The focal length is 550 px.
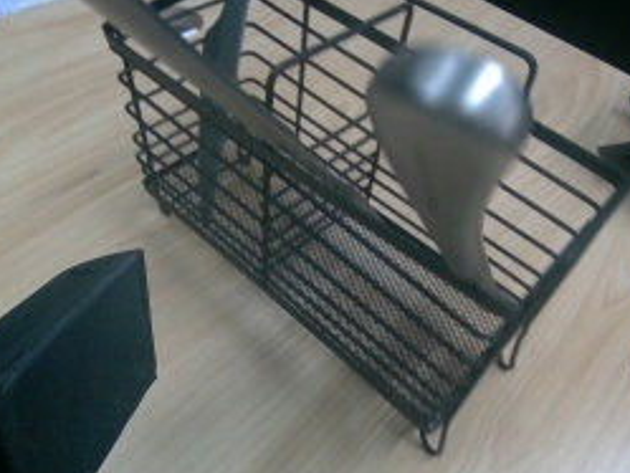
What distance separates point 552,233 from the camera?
1.111ft

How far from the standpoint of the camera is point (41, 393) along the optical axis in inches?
2.58

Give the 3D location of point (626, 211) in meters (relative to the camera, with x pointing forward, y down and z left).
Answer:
(0.356, -0.017, -0.209)

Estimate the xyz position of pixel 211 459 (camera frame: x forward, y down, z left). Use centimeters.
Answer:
(24.1, 9.9, 4.6)

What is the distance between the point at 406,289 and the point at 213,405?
12.0 cm

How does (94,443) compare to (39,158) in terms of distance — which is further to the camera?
(39,158)

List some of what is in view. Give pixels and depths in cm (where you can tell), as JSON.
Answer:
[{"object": "blurred spoon", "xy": [449, 132]}, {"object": "basket", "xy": [342, 244], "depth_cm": 32.1}, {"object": "long flat utensil", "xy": [178, 59], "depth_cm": 13.4}]

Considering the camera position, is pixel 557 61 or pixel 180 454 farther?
pixel 557 61

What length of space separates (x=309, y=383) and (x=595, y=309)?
6.71 inches

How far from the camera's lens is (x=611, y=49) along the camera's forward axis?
1186 millimetres

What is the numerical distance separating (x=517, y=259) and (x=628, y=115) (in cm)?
21.4

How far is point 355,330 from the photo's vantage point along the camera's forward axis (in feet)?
0.936

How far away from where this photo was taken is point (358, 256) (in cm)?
31.7

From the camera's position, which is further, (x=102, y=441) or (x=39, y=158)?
(x=39, y=158)

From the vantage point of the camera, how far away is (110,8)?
11.5cm

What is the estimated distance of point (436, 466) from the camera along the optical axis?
24.4 centimetres

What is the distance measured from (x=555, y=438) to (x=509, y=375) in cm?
3.7

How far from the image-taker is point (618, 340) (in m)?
0.292
